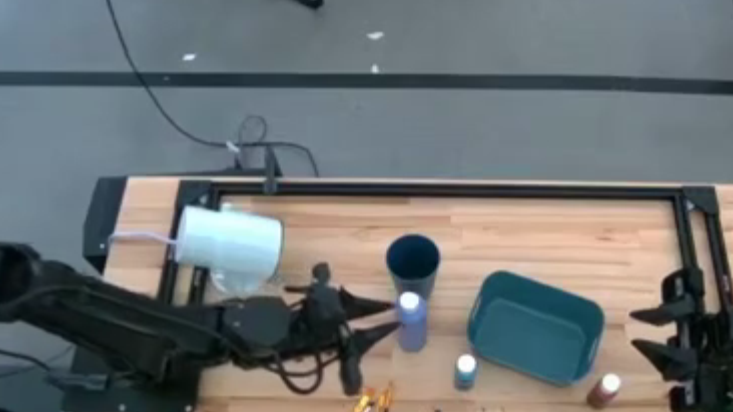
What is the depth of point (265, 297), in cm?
74.4
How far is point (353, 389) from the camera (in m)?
0.80
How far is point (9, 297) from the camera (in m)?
0.71
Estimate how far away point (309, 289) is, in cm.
79.2
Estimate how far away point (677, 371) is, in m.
0.79
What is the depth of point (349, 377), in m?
0.79
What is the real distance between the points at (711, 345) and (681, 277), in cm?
10.3
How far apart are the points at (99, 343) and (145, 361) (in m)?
0.07
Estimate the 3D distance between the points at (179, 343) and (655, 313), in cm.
58.6
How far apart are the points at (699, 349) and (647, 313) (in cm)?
8.6
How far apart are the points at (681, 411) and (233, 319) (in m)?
0.55
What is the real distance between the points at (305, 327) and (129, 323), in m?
0.20
